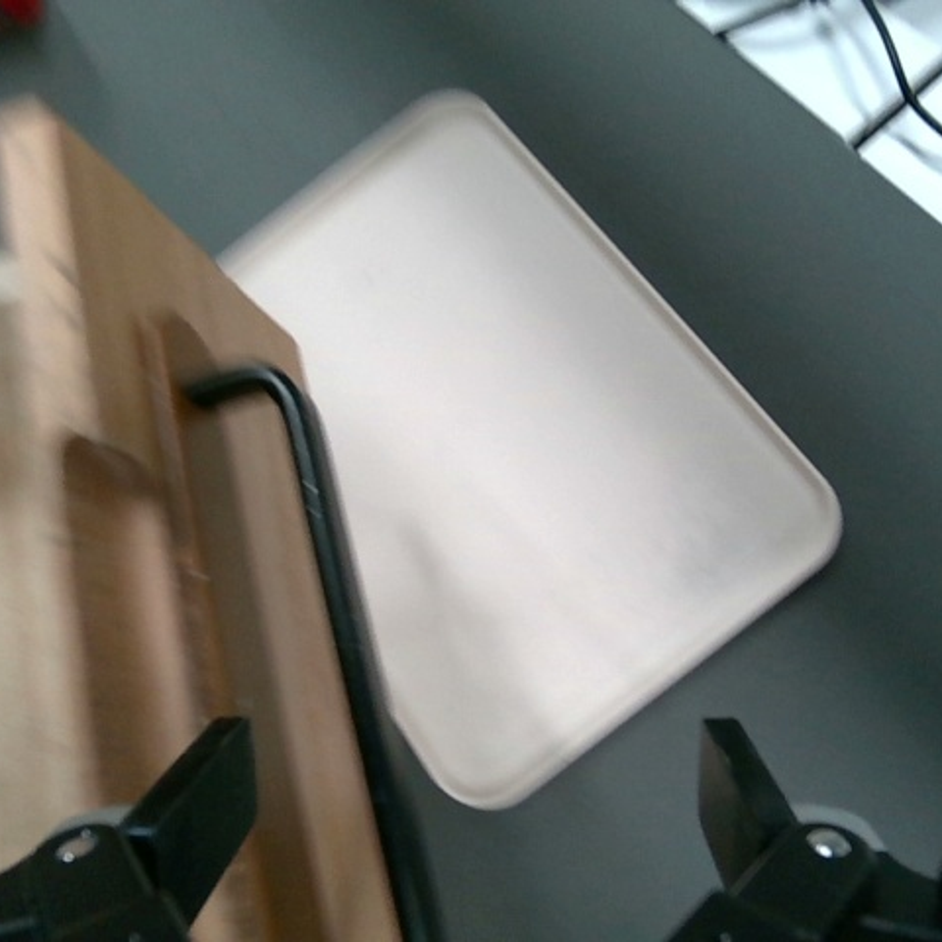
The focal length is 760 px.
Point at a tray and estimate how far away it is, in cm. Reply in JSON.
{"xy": [566, 452], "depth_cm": 44.4}
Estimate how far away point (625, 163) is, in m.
0.47
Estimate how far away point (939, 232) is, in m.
0.43
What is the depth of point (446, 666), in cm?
43.2
